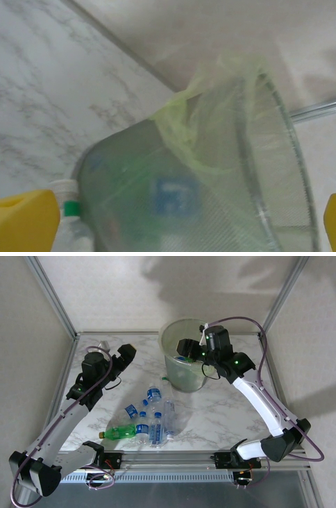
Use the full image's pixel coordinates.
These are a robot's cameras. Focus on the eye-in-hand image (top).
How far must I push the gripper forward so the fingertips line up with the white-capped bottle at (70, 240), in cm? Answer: That'd be 13.7 centimetres.
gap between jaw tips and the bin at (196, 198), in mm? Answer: Around 167 millimetres to the bin at (196, 198).
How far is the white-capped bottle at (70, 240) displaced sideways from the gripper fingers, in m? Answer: 0.143 metres left.
